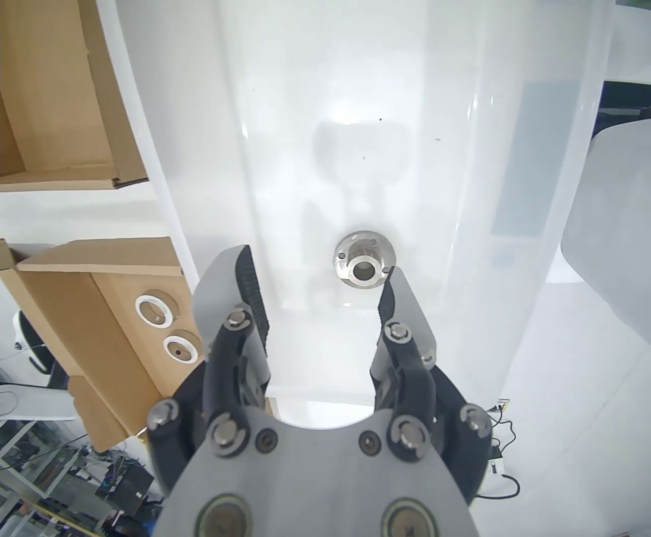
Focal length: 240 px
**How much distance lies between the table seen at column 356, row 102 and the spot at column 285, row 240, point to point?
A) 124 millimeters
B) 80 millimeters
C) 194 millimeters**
A

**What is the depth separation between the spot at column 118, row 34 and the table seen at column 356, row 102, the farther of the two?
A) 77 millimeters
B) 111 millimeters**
A

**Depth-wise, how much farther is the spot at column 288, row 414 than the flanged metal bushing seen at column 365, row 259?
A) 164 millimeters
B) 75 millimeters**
A

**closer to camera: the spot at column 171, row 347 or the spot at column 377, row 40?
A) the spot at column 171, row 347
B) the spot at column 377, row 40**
B

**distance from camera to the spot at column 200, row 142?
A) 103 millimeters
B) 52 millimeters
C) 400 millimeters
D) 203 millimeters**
D

